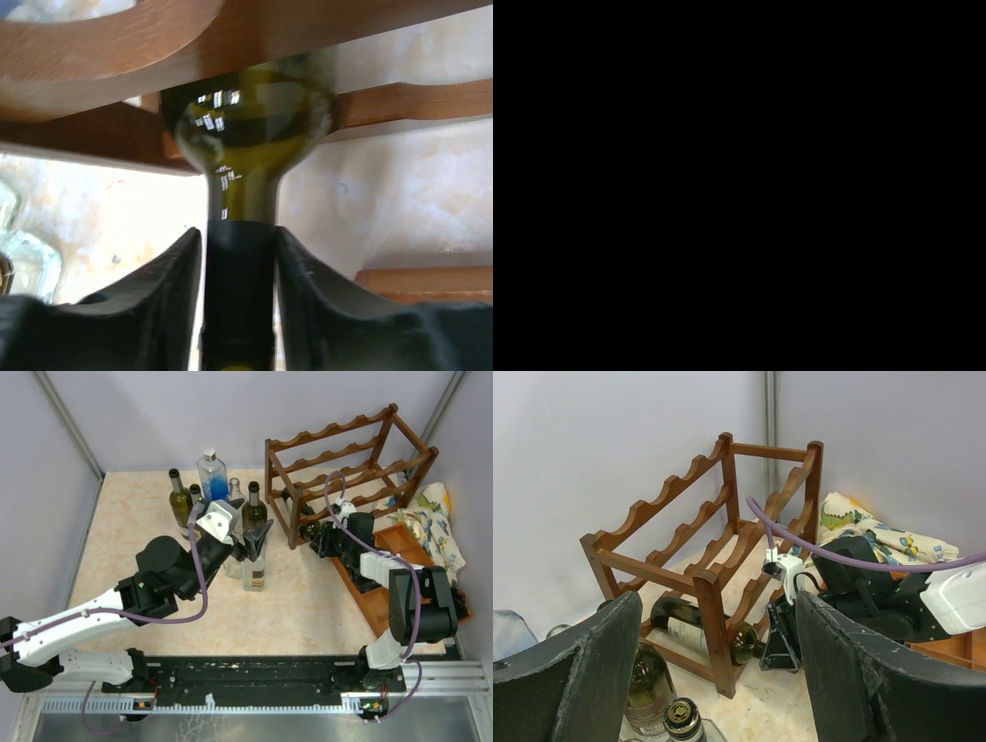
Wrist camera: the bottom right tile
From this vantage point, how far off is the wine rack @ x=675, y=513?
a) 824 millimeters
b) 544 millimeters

a

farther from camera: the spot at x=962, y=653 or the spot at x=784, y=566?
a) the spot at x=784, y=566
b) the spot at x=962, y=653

b

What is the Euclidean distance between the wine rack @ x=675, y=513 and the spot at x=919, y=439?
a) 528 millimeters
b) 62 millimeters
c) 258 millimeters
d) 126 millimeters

a

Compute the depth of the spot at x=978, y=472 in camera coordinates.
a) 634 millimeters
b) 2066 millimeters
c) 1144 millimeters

a

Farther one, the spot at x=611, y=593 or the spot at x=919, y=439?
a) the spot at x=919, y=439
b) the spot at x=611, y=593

a

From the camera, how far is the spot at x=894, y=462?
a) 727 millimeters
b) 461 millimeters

a

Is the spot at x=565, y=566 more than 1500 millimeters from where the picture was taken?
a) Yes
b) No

b

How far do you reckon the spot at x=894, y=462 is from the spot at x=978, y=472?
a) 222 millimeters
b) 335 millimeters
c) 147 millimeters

c

